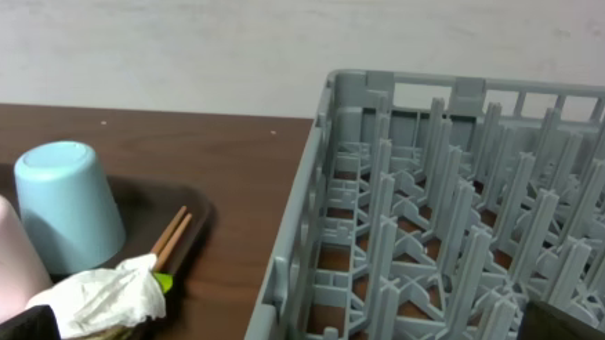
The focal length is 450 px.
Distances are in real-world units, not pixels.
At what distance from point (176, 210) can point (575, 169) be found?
0.378m

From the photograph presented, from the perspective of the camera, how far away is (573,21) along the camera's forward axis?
0.534m

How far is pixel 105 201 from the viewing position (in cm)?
33.1

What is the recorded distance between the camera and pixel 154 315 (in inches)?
10.62

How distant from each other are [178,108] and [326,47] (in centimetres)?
21.8

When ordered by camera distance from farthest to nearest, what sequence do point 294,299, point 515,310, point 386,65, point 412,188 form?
point 386,65, point 412,188, point 294,299, point 515,310

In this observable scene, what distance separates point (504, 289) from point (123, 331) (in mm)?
270

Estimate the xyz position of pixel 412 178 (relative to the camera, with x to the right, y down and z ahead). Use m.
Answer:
(0.112, 0.009, 0.461)

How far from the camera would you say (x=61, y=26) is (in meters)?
0.573

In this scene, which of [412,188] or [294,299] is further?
[412,188]

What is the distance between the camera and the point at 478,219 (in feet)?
1.192

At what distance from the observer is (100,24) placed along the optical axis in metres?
0.568

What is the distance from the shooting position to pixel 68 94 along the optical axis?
0.617 m

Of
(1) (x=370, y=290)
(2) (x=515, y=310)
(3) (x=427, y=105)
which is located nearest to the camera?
(2) (x=515, y=310)

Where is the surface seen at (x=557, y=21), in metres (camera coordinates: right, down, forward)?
(0.299, -0.174, 0.535)

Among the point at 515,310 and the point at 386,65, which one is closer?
the point at 515,310

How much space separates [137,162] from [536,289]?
15.96 inches

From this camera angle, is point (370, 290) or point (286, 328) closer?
point (286, 328)

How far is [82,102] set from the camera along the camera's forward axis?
622mm

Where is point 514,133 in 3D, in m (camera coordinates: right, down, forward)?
(0.206, -0.036, 0.442)

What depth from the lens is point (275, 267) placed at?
0.214 metres

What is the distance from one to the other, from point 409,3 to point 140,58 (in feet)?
1.141

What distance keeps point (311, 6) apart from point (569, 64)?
12.76 inches
